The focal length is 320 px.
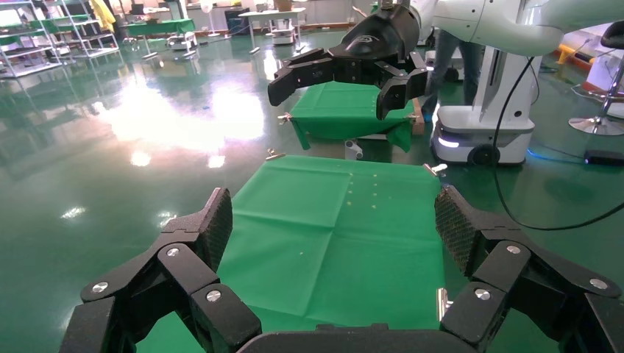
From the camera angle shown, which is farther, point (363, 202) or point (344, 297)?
point (363, 202)

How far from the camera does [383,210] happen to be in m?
0.897

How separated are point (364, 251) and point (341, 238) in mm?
66

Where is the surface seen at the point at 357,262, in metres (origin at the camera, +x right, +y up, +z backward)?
(0.103, -0.189, -0.740)

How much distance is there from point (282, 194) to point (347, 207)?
195 millimetres

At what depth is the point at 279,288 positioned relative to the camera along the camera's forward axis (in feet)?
2.206

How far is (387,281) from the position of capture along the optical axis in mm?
697

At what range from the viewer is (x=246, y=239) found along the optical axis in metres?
0.790

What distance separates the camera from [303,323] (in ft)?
1.993

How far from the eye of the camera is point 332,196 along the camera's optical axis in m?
0.946

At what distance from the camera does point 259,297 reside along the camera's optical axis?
0.652m

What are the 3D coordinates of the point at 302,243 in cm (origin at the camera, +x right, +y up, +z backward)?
(-2.4, -15.5, -78.4)

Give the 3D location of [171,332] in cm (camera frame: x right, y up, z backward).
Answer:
(-25.9, -28.0, -58.4)

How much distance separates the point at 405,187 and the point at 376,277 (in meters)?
0.372

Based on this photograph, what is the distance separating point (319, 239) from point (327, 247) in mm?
33

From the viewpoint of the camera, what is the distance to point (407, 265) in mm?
736

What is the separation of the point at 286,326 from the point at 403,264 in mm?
304

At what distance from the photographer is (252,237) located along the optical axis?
0.798 metres

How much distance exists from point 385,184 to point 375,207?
121 mm

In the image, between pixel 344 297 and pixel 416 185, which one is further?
pixel 416 185
